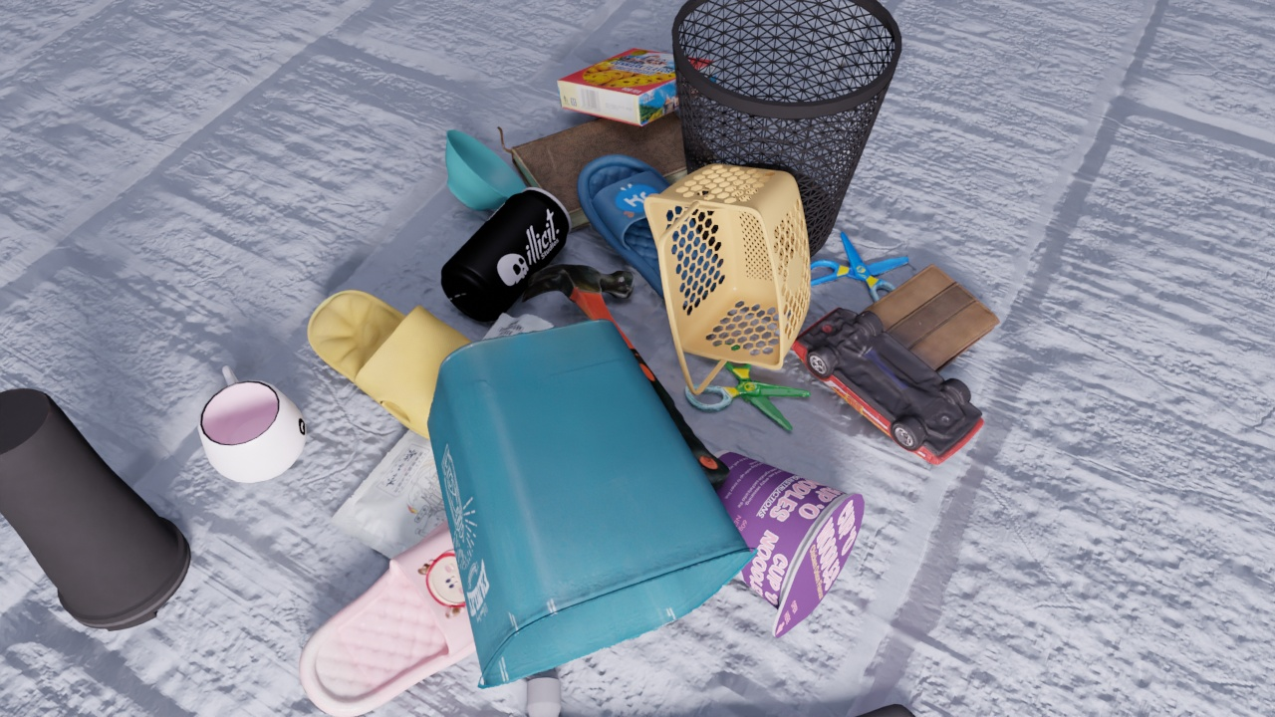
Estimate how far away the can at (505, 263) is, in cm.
98.4
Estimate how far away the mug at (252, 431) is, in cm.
86.4
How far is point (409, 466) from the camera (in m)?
0.84
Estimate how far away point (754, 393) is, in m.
0.91
